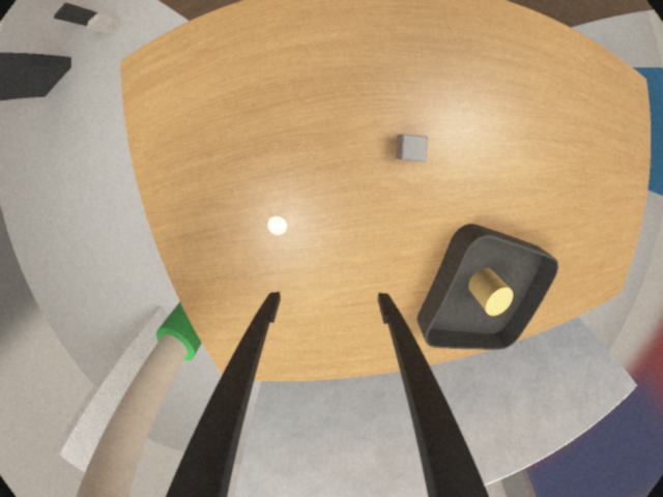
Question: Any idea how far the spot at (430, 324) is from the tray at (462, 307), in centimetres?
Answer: 8.5 cm

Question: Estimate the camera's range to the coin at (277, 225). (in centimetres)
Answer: 31.0 cm

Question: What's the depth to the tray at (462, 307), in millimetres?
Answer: 362 mm

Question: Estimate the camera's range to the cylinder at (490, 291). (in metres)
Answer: 0.290 m

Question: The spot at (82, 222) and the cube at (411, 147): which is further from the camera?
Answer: the spot at (82, 222)

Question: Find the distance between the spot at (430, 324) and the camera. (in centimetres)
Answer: 32.2 cm

